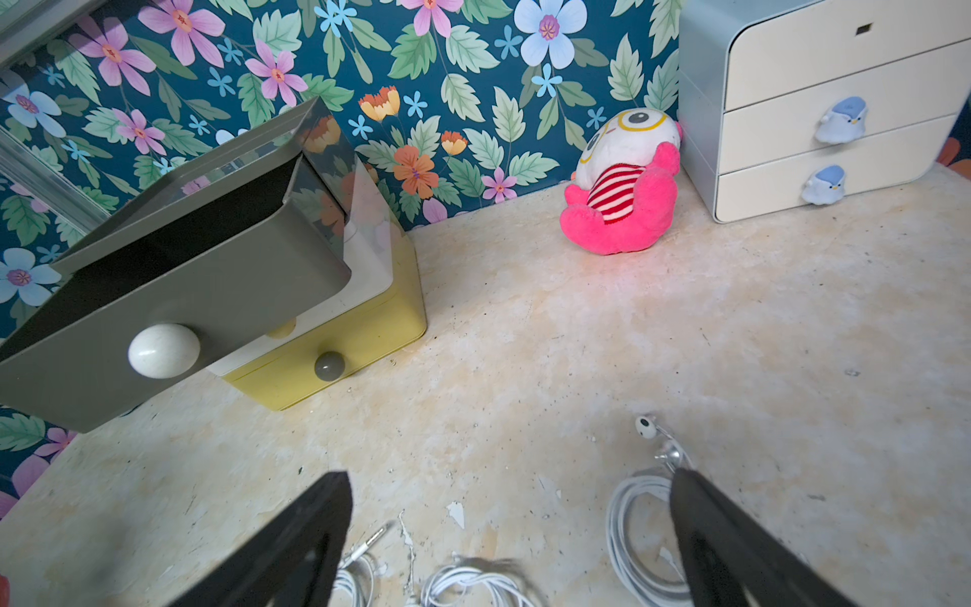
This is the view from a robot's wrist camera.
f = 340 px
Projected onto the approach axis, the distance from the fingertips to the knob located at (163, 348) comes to 9.2 cm.
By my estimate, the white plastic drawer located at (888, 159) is 29.6 cm from the camera.
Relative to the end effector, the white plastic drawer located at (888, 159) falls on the right.
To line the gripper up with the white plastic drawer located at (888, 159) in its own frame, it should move 33.6 cm right and 5.5 cm up.
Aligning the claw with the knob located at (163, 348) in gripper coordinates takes 18.8 cm left and 2.0 cm down.
